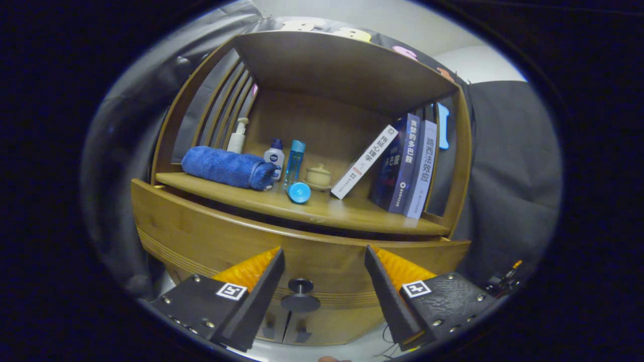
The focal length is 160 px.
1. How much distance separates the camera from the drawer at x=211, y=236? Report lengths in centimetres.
about 13.5 centimetres
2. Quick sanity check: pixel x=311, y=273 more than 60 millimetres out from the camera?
yes
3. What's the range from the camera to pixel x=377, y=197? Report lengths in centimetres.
about 42.8 centimetres
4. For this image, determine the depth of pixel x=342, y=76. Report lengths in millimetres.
about 358 millimetres
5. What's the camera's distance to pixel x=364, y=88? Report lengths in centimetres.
about 40.0 centimetres
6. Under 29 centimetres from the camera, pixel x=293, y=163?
no
